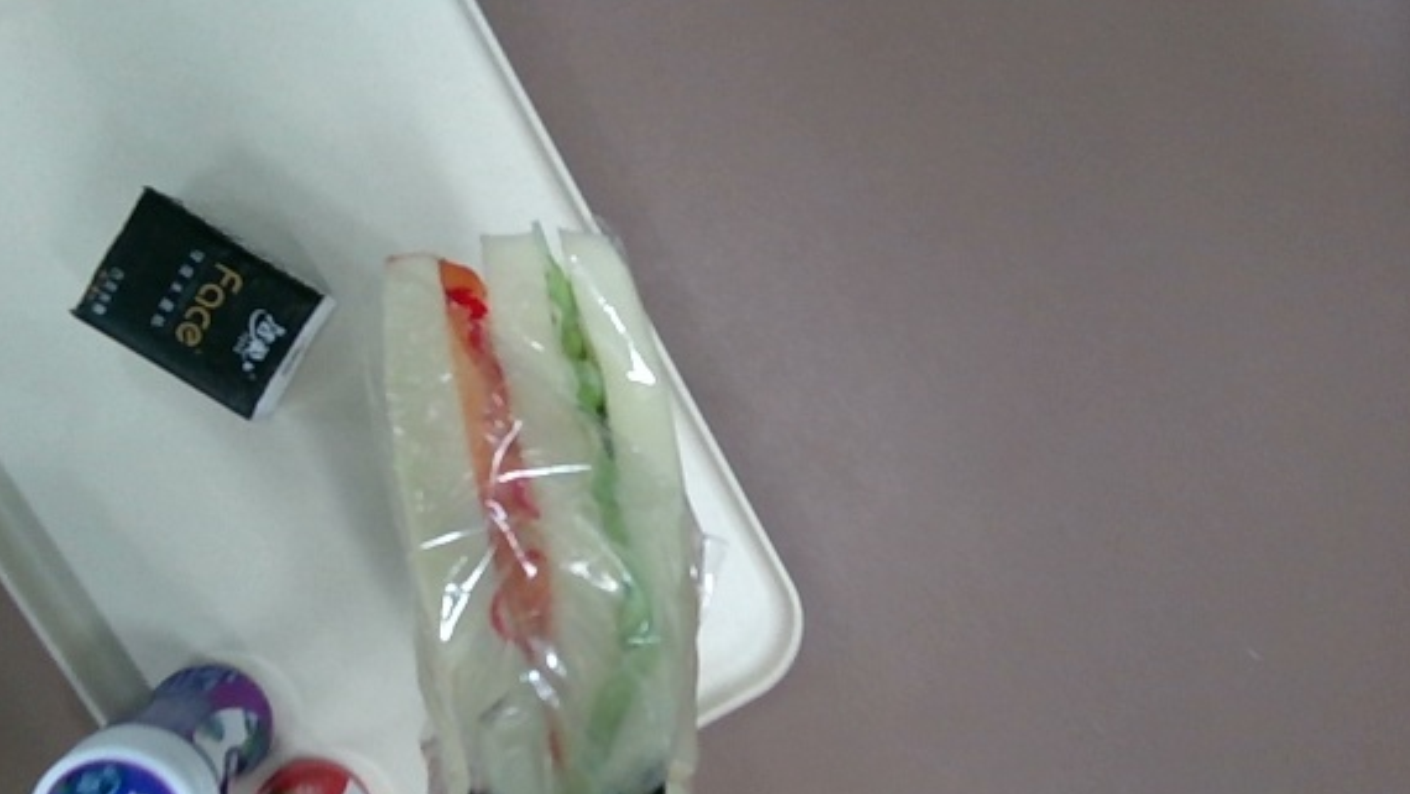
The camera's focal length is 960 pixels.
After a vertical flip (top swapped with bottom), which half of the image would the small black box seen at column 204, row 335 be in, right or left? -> left
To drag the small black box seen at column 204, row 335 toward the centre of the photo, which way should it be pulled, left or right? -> right
